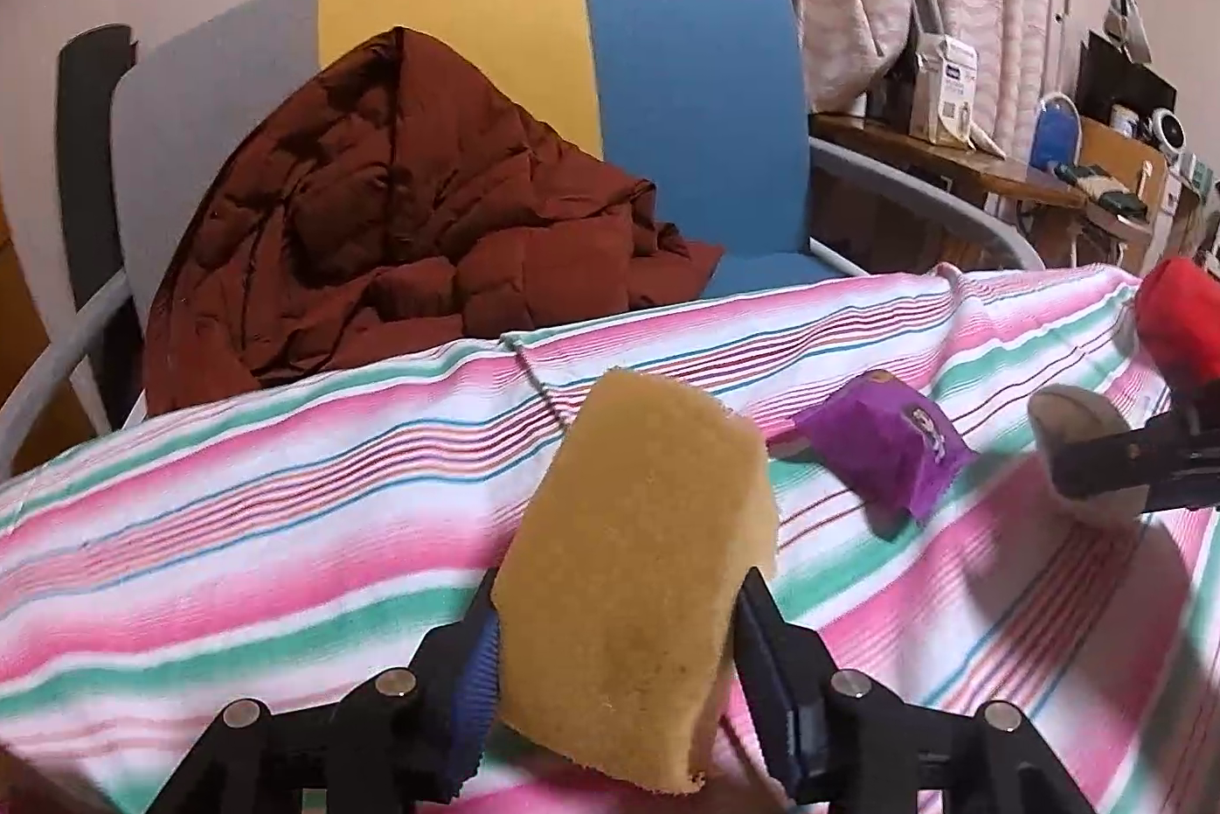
Which side edge of the image is the striped cloth near (275, 546) not close to, left or right? right
Does nudging the tan sponge on its right side, as the camera sees it, move it closer or farther, relative to the purple packet near (887, 439)? farther
If you number the objects in this photo along a horizontal line so that the purple packet near (887, 439) gets a smaller number than the tan sponge, do you start counting from the left or right? right
